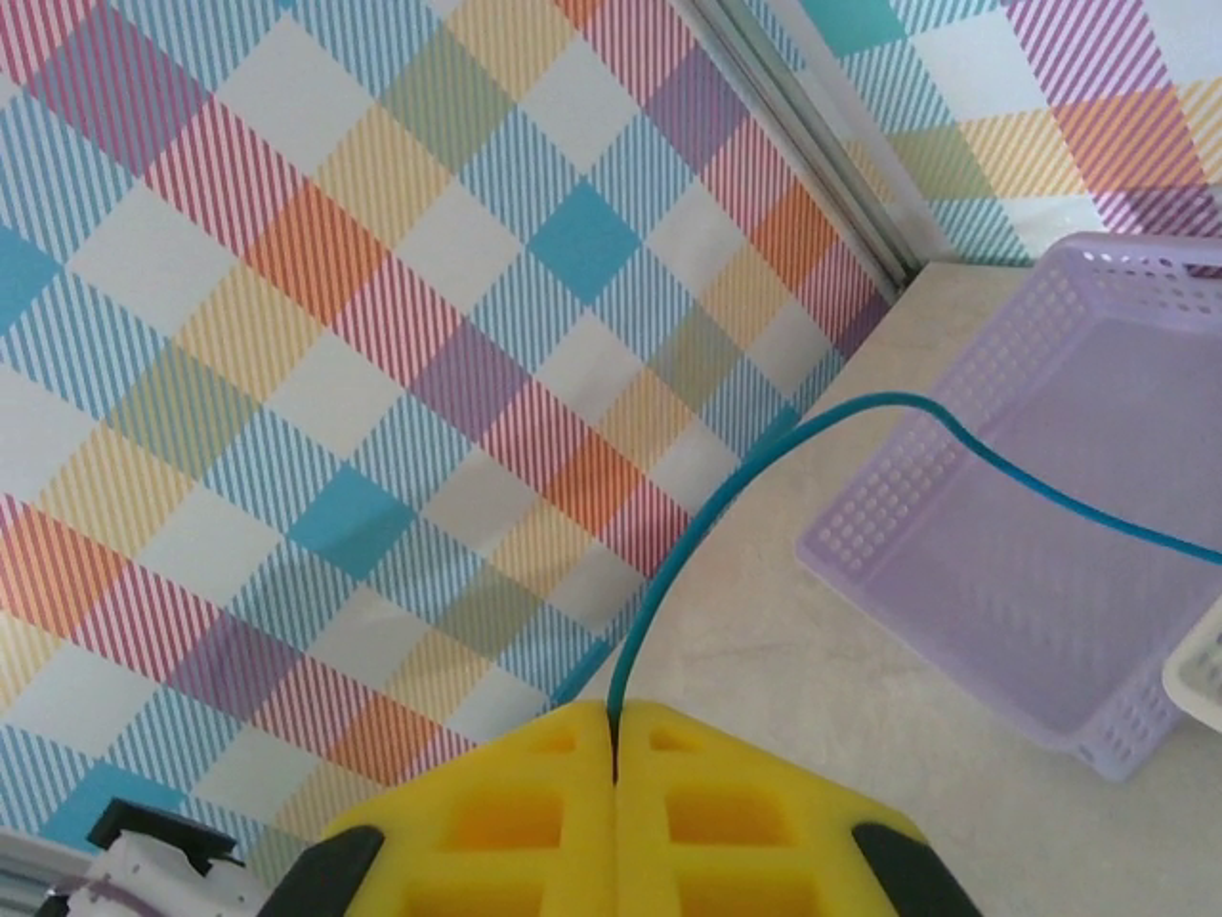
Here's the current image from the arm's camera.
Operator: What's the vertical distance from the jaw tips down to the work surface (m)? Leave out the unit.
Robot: 0.439
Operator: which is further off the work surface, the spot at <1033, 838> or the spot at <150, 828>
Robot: spot at <150, 828>
